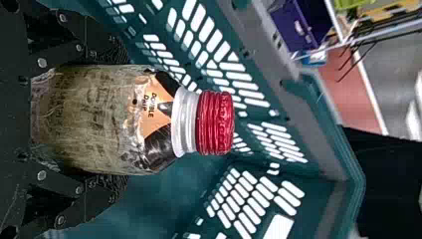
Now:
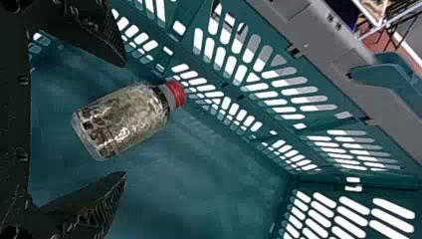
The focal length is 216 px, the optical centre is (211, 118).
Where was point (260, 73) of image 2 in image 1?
[218, 62]
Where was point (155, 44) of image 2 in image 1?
[131, 8]
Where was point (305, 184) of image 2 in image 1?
[239, 163]
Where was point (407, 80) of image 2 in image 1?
[314, 98]
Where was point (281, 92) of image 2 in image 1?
[232, 82]
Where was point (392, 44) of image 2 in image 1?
[351, 61]
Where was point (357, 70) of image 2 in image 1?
[285, 82]
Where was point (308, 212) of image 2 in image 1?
[234, 185]
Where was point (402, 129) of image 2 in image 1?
[308, 132]
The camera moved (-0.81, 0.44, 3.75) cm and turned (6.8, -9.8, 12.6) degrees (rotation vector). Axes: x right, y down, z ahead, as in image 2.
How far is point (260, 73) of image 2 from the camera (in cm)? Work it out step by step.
Same point in image 1: (218, 62)
Lens distortion: small
With the camera's turn undone = (218, 62) rotated by (-6.8, 9.8, -12.6) degrees = (245, 84)
Parallax in x = 245 - 260 = -15 px
Pixels from centre = 245 - 211 = 34 px
Depth = (focal length · move right - pixels from centre · move ahead) / parallax = (216 · (-0.81) - 34 · 3.75) / (-15) = (-174.96 - 127.5) / (-15) = -302.46 / (-15) = 20.2 cm
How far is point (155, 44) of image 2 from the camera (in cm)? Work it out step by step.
Same point in image 1: (131, 8)
Lens distortion: small
With the camera's turn undone = (131, 8) rotated by (-6.8, 9.8, -12.6) degrees = (156, 57)
Parallax in y = 57 - 44 = 13 px
Pixels from centre = 57 - 118 = -61 px
Depth = (focal length · move down - pixels from centre · move ahead) / parallax = (216 · 0.44 - (-61) · 3.75) / 13 = (95.04 - (-228.75)) / 13 = 323.79 / 13 = 24.9 cm
